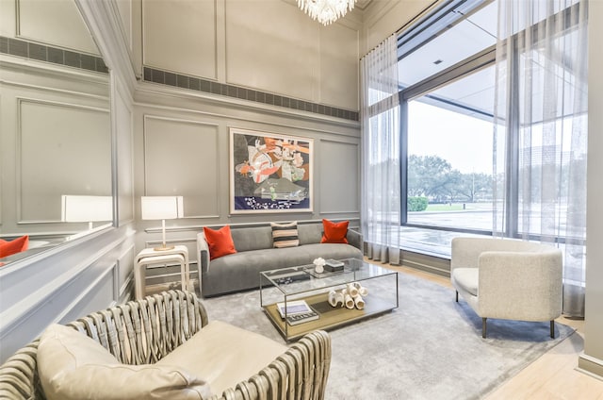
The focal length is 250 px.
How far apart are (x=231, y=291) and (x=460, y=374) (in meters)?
2.29

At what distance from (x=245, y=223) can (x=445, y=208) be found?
3090 millimetres

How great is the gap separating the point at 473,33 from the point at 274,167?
3.31 metres

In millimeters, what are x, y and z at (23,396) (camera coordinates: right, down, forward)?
(-682, 481, 602)

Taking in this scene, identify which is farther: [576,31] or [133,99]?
[133,99]

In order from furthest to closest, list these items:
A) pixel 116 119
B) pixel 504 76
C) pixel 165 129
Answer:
pixel 165 129
pixel 504 76
pixel 116 119

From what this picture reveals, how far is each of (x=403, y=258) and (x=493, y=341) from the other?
2.24 m

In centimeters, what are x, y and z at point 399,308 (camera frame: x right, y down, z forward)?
(100, 110, 250)

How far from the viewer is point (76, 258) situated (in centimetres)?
132

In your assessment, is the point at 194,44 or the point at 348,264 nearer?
the point at 348,264

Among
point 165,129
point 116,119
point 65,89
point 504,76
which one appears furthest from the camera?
point 165,129

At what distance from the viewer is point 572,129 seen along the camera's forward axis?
2.27 meters

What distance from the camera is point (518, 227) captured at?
267cm

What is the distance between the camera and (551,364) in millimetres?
1659

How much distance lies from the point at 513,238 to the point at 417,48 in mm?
3141

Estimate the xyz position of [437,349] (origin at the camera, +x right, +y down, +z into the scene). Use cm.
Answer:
(101, 110, 182)

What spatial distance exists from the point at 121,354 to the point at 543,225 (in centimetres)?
349

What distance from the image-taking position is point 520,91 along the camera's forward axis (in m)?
2.64

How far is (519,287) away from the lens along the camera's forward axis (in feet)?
6.21

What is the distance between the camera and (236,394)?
2.11 feet

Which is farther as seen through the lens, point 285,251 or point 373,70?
point 373,70

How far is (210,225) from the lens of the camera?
3.60 meters

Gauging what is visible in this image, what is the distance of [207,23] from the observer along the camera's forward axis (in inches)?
141
